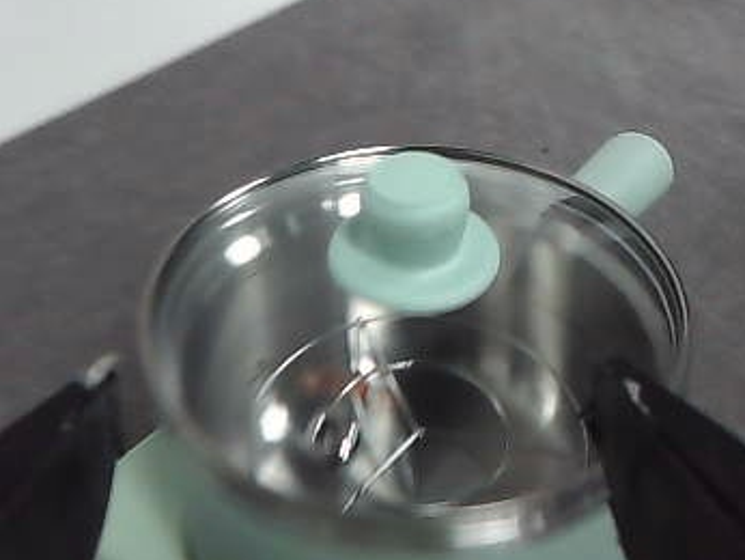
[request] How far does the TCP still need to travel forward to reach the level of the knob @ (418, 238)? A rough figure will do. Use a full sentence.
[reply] The knob @ (418, 238) lies ahead of the gripper tips, along the gripper axis, by 5 inches.
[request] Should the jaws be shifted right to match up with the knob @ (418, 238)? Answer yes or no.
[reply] Yes.
